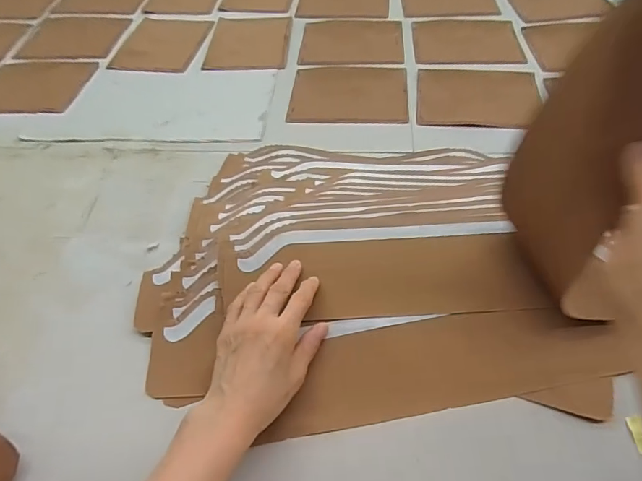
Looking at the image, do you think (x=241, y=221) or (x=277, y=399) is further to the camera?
(x=241, y=221)

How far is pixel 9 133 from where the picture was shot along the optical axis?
2.268ft

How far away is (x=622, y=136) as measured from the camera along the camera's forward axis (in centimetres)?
35.6

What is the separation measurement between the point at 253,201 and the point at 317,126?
208 mm

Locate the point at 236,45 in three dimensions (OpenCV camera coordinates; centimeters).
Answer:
(-15.5, -35.8, 82.7)

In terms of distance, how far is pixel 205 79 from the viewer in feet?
2.530

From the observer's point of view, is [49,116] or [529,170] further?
[49,116]

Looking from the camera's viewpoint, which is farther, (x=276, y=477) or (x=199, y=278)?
(x=199, y=278)

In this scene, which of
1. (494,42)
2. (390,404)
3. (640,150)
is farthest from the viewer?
(494,42)

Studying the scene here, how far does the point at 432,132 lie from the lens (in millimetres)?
639

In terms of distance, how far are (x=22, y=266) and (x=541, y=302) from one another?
1.840 ft

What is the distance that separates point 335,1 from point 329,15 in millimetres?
60

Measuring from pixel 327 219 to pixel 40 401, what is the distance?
1.059 ft

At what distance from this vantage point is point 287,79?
0.762 metres

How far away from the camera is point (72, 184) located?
0.605 m

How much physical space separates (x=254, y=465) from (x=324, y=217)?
0.842 feet

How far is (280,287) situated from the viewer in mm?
423

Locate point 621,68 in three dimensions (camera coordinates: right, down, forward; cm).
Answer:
(22.9, -13.1, 34.1)

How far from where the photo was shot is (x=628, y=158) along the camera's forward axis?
0.356m

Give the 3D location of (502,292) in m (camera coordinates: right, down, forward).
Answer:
(0.183, 0.052, 0.454)

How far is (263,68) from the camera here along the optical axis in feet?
2.582

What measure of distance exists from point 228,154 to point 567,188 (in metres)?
0.428

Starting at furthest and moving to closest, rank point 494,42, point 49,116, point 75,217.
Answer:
point 494,42, point 49,116, point 75,217
